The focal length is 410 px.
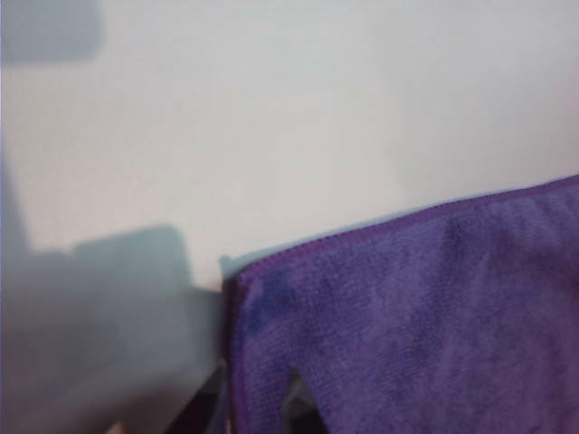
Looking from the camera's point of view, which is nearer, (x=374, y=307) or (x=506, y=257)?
(x=374, y=307)

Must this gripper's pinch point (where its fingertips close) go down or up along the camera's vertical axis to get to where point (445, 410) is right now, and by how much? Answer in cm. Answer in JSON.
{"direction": "down", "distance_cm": 4.7}

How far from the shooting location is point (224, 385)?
0.09 m

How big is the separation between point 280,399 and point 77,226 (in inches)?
3.19

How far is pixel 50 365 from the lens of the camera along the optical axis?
0.345ft

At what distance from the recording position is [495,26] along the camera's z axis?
0.567 feet

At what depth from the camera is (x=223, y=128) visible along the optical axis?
11.9 centimetres

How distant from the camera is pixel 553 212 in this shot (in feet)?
0.66

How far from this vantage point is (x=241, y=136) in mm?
122

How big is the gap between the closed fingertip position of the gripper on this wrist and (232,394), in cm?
3.6

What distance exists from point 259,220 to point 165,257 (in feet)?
0.10

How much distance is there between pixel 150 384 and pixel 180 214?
0.05m

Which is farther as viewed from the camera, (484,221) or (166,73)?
(484,221)

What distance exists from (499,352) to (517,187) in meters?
0.08

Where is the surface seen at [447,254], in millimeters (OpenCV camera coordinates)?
(61, 15, 166)

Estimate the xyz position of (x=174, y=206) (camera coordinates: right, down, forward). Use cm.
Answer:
(-3.4, -0.3, 11.5)

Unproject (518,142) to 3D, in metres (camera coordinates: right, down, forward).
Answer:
(0.104, -0.035, 0.193)

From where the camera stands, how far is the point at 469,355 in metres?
0.19

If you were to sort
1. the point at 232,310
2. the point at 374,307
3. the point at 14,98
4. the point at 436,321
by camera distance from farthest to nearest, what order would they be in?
the point at 436,321
the point at 374,307
the point at 232,310
the point at 14,98

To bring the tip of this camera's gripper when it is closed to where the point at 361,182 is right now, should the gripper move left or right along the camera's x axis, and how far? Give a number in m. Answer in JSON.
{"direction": "right", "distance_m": 0.032}

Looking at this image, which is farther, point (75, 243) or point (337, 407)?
point (337, 407)

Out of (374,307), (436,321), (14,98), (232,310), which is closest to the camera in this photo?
(14,98)

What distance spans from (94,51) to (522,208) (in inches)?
7.08

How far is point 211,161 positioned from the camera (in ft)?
0.39

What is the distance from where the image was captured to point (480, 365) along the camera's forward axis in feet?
0.64

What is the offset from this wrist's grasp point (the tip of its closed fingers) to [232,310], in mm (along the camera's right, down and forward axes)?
(-10, -10, 28)

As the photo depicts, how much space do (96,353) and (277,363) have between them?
0.05 m
